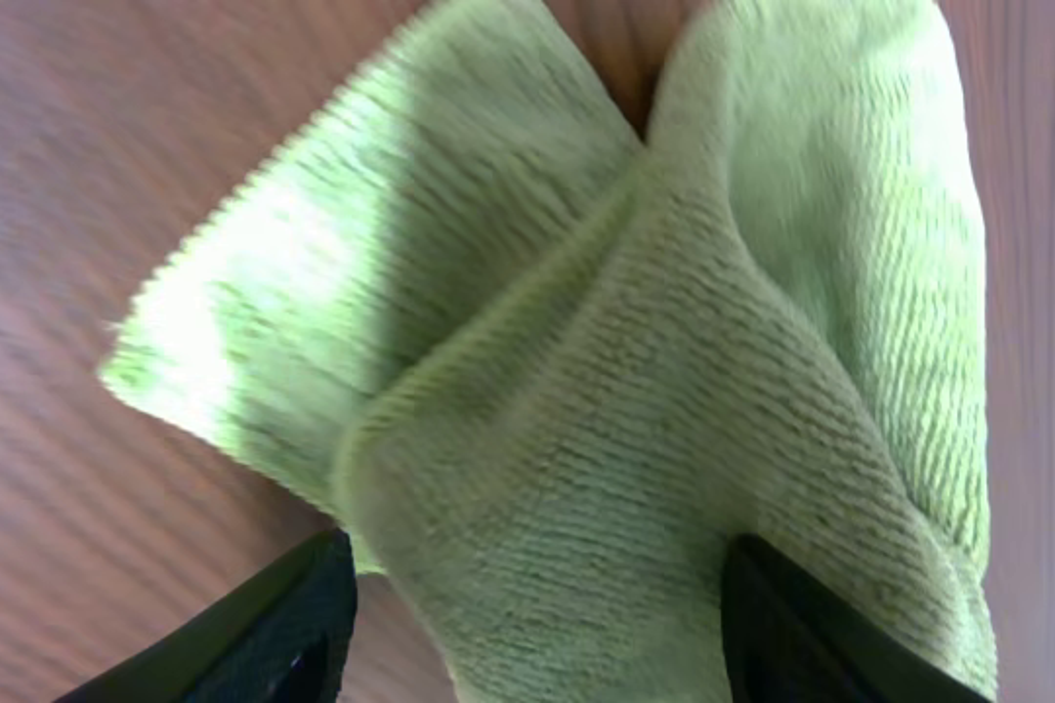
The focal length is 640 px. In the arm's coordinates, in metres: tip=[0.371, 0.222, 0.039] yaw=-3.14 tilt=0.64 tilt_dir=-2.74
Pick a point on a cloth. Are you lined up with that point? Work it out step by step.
Cloth: at (585, 348)
Going straight down, the gripper lands at: (506, 560)
Error right in the picture ≈ 0.016 m
Error up in the picture ≈ 0.033 m
Picture right, in the arm's axes = (cos(yaw), sin(yaw)) = (cos(-3.14), sin(-3.14)) = (-1.000, -0.002)
Picture up, in the arm's axes = (-sin(yaw), cos(yaw)) = (0.002, -1.000)
Move = error right · picture right + error up · picture up = 0.016 · (-1.000, -0.002) + 0.033 · (0.002, -1.000) = (-0.016, -0.033) m
Goal = tip + move = (0.371, 0.222) + (-0.016, -0.033) = (0.355, 0.189) m
Length of the move = √((-0.016)² + (-0.033)²) = 0.037 m
Lined up (within 0.02 m)? 0.037 ≥ 0.02, so no
